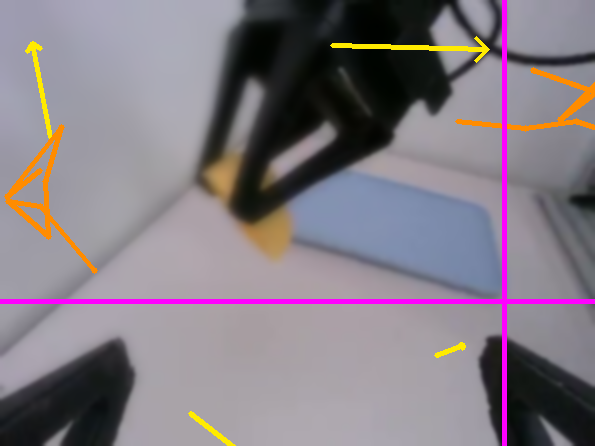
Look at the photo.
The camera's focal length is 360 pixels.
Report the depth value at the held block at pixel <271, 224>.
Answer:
Approx. 18.0 cm.
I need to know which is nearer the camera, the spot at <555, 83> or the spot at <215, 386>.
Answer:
The spot at <215, 386>.
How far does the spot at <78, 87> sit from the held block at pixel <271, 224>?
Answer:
Approx. 34.2 cm.
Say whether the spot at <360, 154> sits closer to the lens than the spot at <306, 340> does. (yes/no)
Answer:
Yes.
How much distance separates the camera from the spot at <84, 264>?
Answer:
Approx. 47.2 cm.
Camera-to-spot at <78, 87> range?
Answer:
Approx. 38.8 cm.
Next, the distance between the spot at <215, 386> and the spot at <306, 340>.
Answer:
Approx. 11.5 cm.
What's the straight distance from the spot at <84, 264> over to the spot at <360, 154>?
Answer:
Approx. 44.8 cm.
